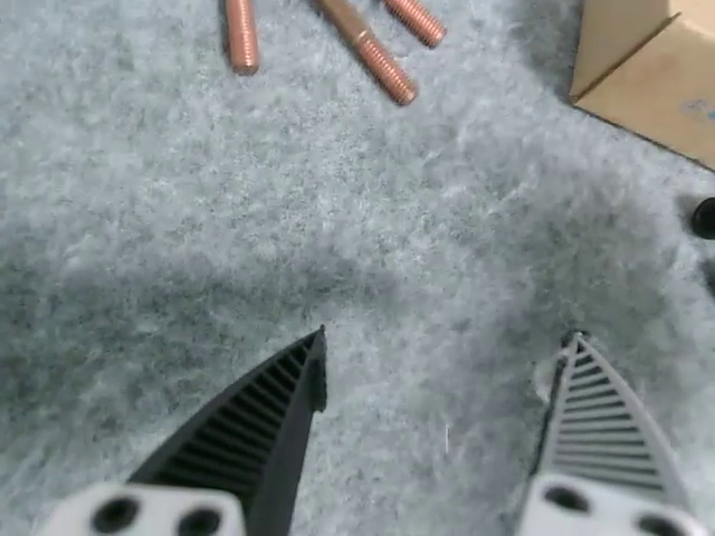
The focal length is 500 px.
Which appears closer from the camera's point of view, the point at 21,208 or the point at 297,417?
the point at 297,417

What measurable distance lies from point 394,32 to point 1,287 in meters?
0.165

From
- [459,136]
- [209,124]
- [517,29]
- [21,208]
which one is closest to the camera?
[21,208]

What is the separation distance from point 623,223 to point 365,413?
134mm

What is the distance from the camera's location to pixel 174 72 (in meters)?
0.174

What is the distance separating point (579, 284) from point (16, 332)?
18.9cm

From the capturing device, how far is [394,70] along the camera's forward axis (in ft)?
0.621

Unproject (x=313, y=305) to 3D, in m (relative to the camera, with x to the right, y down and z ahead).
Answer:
(-0.014, 0.013, 0.166)

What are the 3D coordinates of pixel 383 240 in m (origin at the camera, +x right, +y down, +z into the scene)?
(0.010, -0.009, 0.178)

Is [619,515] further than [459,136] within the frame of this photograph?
No

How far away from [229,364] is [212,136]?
0.252ft

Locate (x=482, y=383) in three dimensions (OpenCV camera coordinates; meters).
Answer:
(0.043, 0.040, 0.174)

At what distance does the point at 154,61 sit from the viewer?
0.173 meters

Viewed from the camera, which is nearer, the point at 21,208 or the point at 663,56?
the point at 21,208

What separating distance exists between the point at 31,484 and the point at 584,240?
0.202 meters

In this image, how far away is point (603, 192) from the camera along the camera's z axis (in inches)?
8.30

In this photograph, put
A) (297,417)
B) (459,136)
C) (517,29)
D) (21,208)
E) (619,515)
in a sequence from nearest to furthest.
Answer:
1. (619,515)
2. (297,417)
3. (21,208)
4. (459,136)
5. (517,29)

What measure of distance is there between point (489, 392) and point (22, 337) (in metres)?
0.145

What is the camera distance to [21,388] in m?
0.138

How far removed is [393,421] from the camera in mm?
163

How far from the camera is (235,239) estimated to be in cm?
16.5

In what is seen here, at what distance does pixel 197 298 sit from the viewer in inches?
6.15

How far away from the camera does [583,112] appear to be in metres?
0.220
